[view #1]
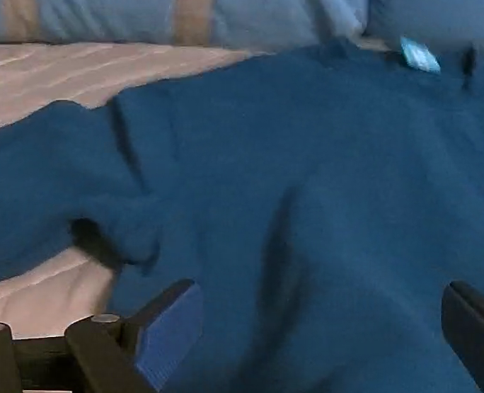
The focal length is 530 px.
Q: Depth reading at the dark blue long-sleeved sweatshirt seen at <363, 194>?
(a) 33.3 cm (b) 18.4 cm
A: (a)
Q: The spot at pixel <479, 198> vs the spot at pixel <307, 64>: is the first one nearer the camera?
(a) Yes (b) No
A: (a)
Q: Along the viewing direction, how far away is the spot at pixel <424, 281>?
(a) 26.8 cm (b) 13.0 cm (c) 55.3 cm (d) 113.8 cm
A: (a)
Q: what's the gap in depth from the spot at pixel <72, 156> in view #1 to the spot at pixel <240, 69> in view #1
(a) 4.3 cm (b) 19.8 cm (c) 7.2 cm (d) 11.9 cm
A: (d)
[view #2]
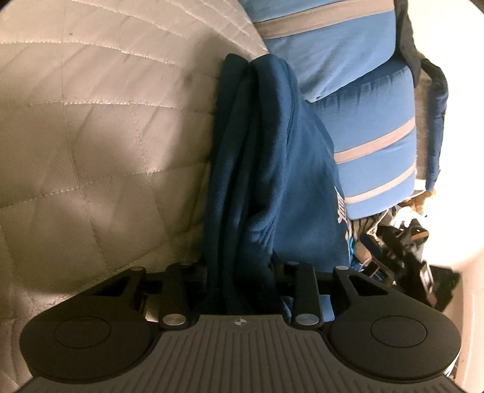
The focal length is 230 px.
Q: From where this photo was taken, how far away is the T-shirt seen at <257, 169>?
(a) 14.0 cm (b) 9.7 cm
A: (a)
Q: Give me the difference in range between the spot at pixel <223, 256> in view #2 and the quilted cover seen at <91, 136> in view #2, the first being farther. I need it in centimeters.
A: 3.0 cm.
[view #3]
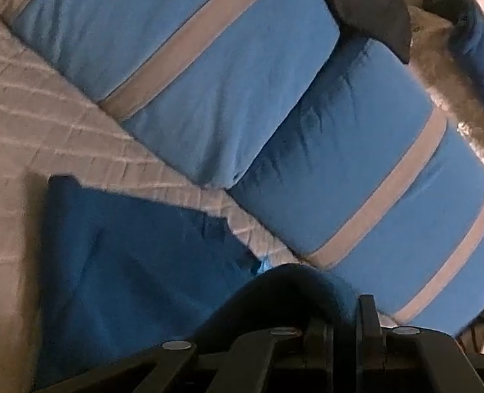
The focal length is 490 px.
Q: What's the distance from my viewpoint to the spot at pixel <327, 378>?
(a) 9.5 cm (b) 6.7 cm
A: (a)
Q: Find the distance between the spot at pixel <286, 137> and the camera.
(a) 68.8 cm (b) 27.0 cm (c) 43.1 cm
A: (a)
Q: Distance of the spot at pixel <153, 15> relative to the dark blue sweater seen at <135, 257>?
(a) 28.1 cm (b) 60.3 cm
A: (a)
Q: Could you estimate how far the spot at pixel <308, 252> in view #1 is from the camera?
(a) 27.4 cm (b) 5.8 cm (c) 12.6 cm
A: (a)
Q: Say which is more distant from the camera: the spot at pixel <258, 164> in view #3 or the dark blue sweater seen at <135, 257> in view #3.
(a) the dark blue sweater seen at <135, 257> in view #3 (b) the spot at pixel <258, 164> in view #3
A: (b)
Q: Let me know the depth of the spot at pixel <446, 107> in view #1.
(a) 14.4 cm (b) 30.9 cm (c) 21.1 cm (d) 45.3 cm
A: (d)
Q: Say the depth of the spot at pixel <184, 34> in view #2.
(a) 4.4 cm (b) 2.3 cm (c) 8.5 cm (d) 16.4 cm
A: (d)
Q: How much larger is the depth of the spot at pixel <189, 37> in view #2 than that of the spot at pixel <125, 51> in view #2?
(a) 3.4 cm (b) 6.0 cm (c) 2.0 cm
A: (b)
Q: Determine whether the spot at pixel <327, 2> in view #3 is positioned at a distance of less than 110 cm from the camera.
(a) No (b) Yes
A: (b)
